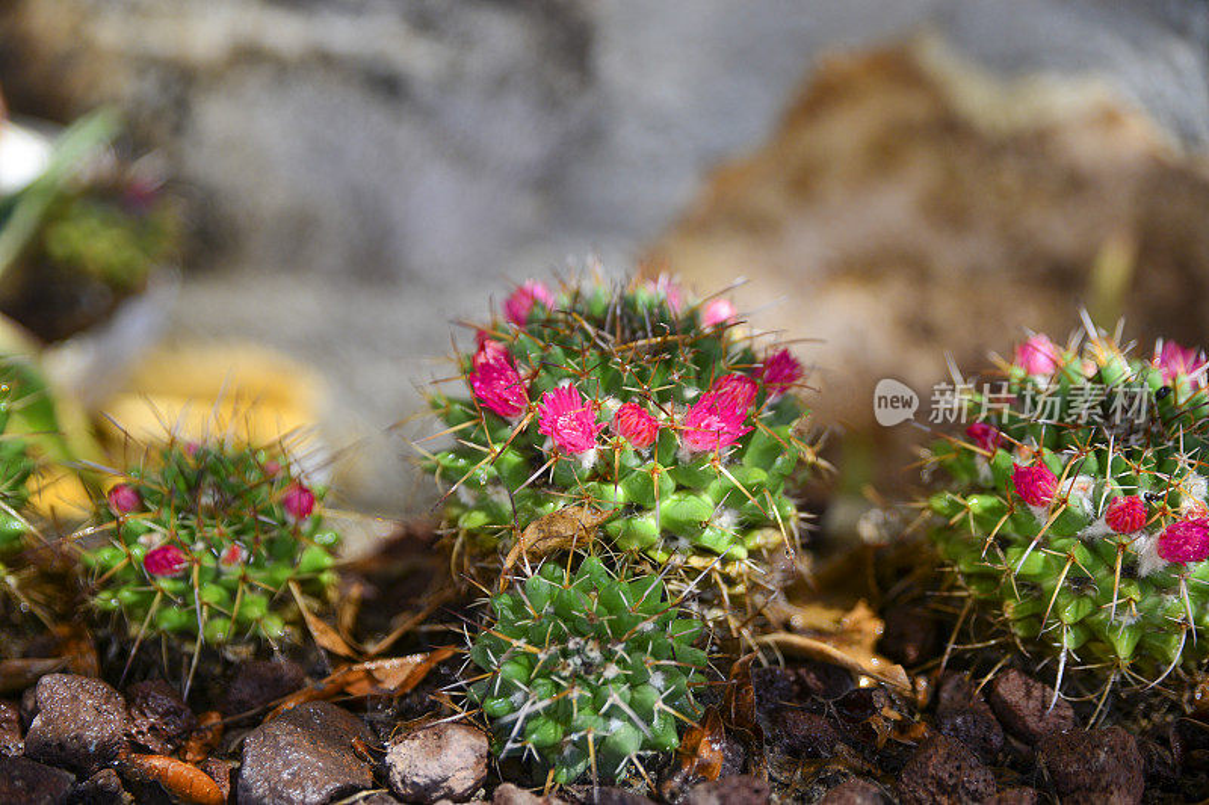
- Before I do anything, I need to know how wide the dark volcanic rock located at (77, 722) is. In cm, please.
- 1.7 cm
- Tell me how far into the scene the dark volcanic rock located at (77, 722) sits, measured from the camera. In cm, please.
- 22.9 cm
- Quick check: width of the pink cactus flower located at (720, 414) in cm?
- 1.0 cm
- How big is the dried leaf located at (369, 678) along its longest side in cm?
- 4.0 cm
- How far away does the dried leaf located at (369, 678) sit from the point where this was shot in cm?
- 24.6 cm
